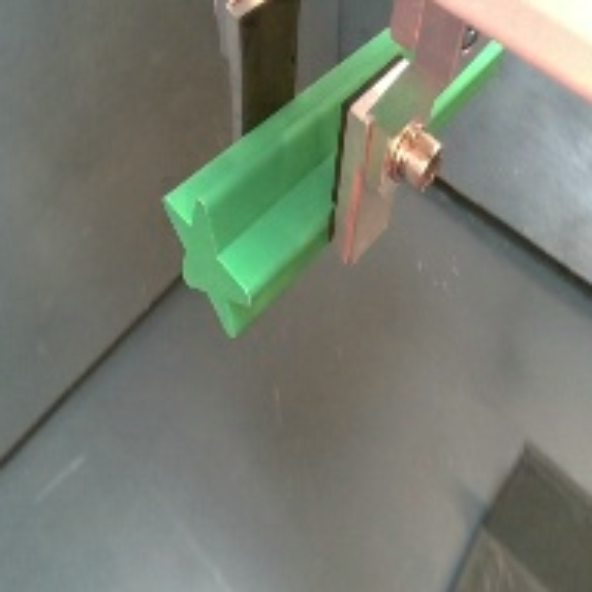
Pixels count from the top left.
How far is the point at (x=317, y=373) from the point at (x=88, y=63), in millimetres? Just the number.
192

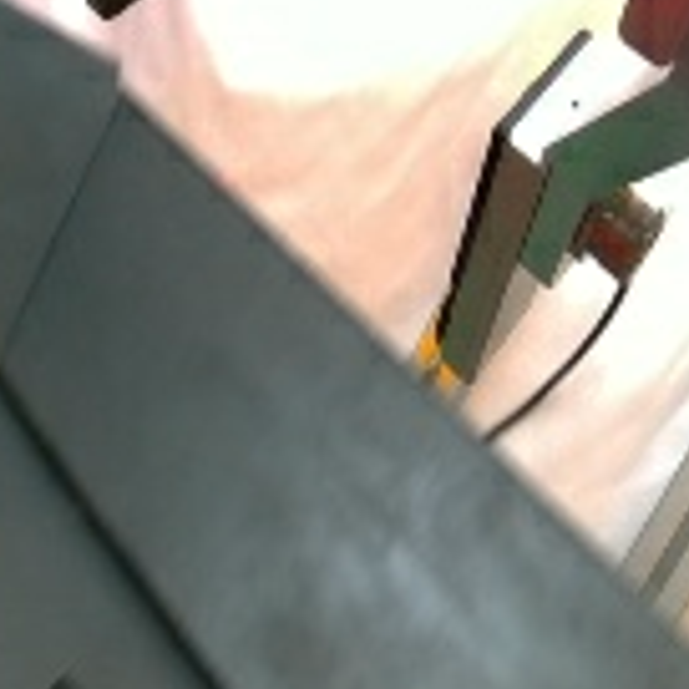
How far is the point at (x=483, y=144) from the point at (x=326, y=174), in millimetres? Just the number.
127

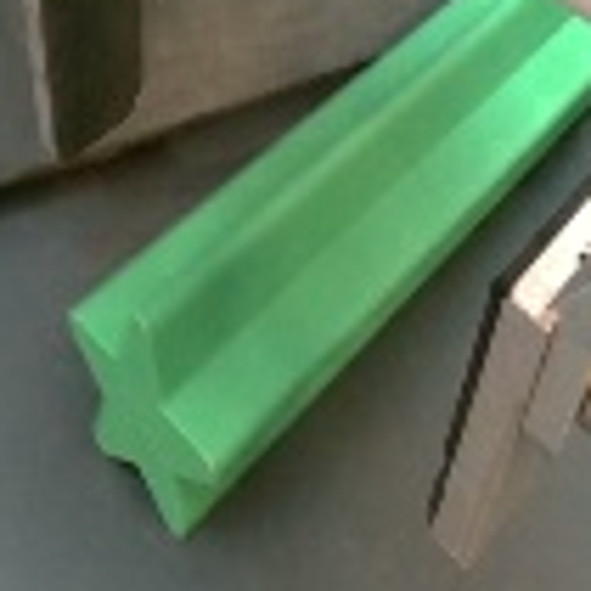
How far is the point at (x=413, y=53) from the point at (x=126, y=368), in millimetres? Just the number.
86

